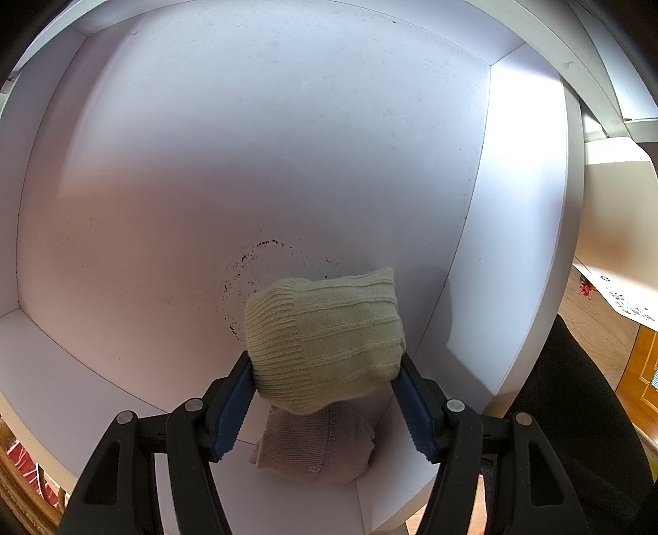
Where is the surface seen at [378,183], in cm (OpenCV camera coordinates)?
(3.0, -5.8, 13.7)

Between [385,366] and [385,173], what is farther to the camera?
[385,173]

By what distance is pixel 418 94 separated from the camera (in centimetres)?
12.3

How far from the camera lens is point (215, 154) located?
130mm

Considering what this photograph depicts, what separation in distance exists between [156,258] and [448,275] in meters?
0.192

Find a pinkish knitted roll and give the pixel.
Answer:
(317, 449)

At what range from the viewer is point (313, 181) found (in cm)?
13.6

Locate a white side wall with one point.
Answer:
[522, 206]

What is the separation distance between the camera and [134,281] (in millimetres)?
145

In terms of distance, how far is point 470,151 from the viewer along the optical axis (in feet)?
0.429

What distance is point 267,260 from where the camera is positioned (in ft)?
0.474

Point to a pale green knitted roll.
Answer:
(329, 333)

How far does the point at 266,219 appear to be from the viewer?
14.0 cm

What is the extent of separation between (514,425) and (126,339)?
245 millimetres

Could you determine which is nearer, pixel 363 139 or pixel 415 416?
pixel 415 416

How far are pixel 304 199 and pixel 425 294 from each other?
0.305 feet

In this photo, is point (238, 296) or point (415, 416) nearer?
point (415, 416)

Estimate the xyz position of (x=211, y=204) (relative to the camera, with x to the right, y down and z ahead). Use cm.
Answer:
(-6.9, -4.7, 13.6)

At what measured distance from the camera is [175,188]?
0.436 feet
